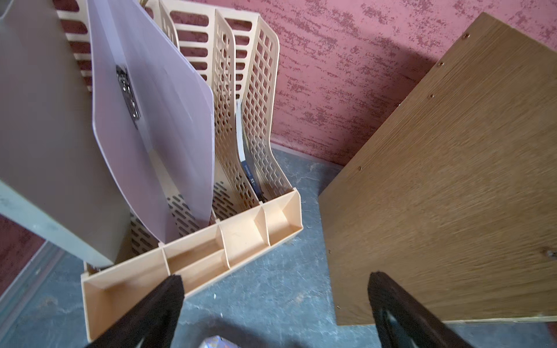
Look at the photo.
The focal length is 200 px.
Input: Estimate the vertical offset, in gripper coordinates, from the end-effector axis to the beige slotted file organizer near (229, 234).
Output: 17.1 centimetres down
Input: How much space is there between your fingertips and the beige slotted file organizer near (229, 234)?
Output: 28.6 centimetres
